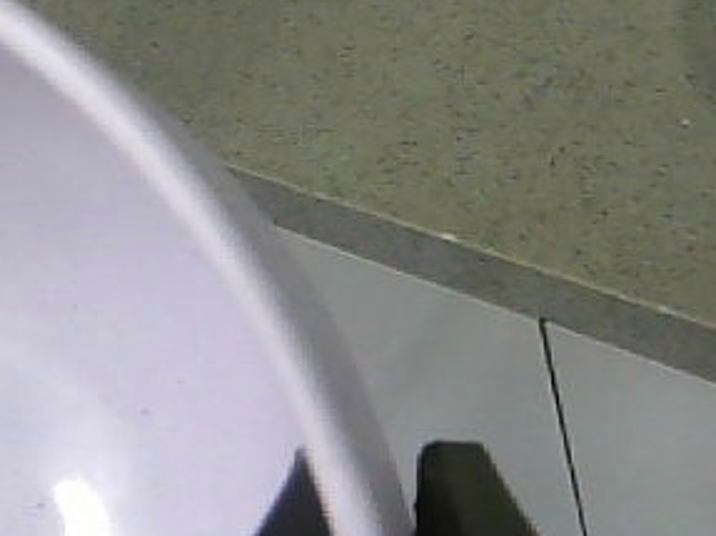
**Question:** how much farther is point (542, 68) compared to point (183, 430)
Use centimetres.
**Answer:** 49.3 centimetres

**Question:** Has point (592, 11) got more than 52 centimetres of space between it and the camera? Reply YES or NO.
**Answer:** YES

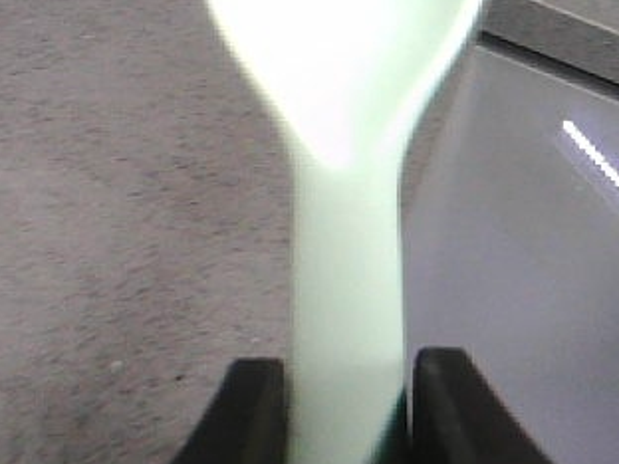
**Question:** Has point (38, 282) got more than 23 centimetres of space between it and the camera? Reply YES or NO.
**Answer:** YES

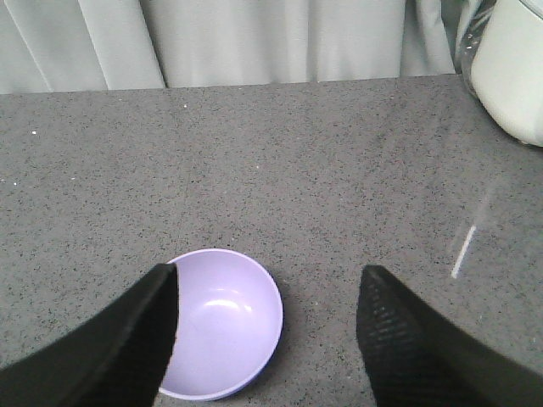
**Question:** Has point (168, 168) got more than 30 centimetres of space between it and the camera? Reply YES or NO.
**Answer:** YES

